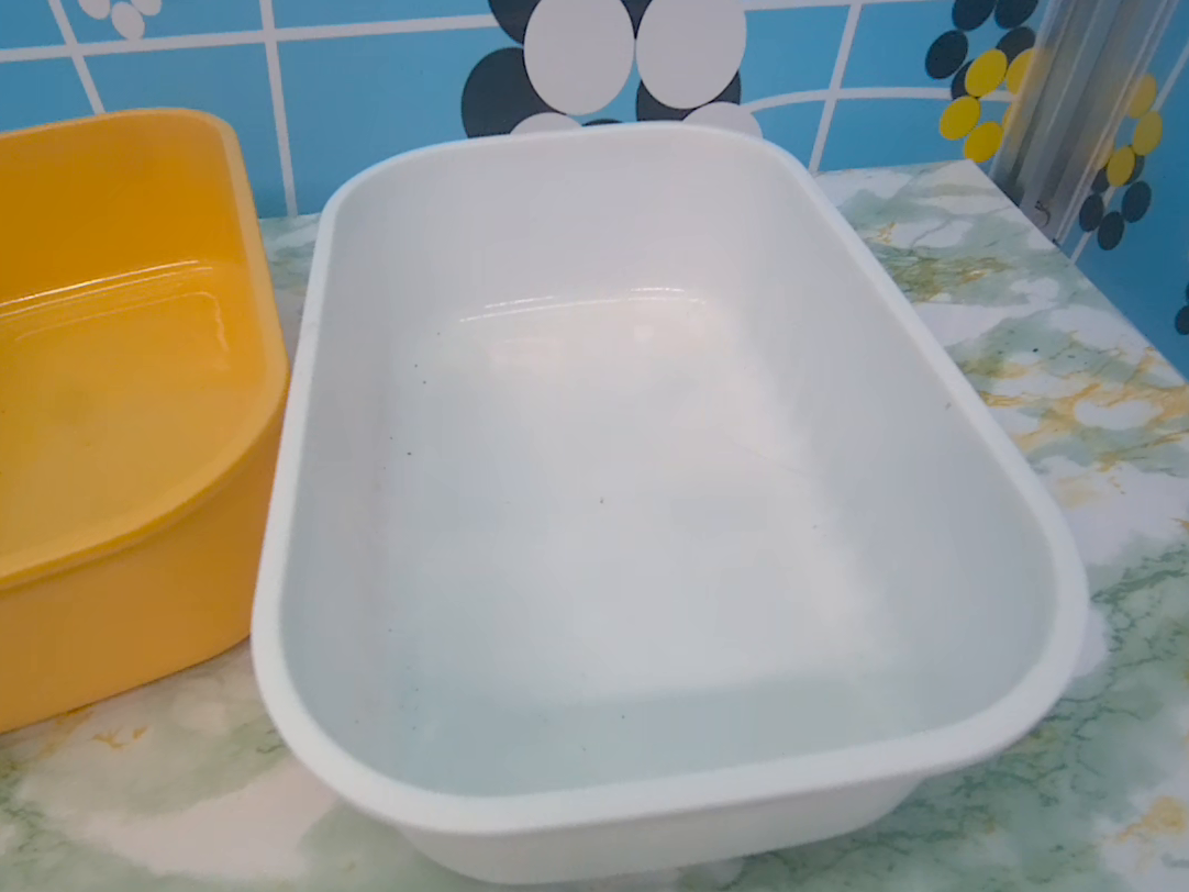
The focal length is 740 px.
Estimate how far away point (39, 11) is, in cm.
33.9
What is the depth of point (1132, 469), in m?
0.248
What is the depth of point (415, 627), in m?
0.217
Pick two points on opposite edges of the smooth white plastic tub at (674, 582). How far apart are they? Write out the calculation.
Actual span: about 15.9 cm
Edge pixels: (266, 534), (1022, 459)
Span in pixels = sqrt((1022 - 266)^2 + (534 - 459)^2) = 760 px
